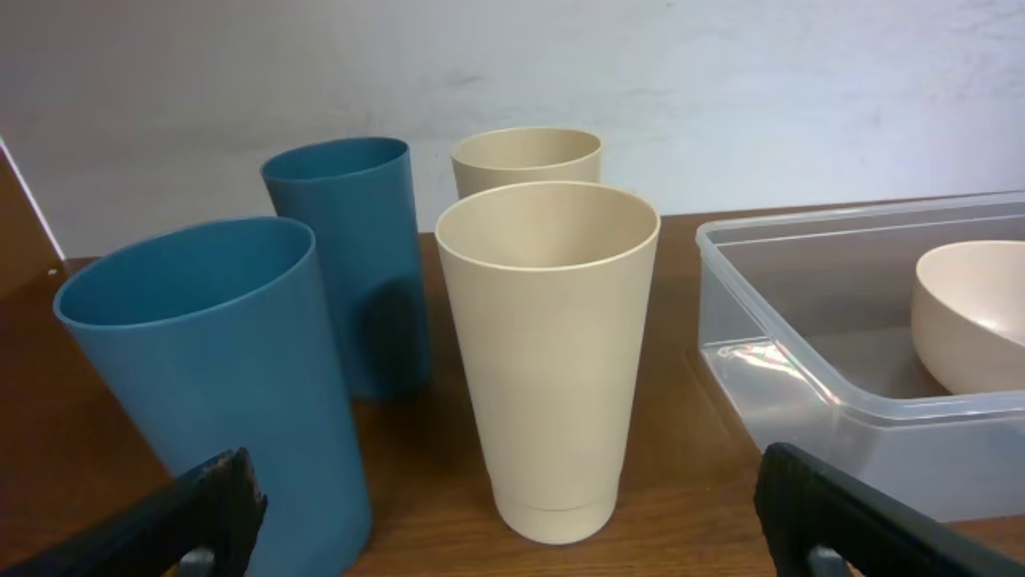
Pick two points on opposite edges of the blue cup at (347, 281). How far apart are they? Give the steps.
True span: about 17.8 cm
Edges: (333, 142), (360, 397)
Span in pixels = sqrt((360 - 333)^2 + (397 - 142)^2) = 256 px
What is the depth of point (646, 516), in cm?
27.9
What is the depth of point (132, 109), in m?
0.55
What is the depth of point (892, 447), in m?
0.22
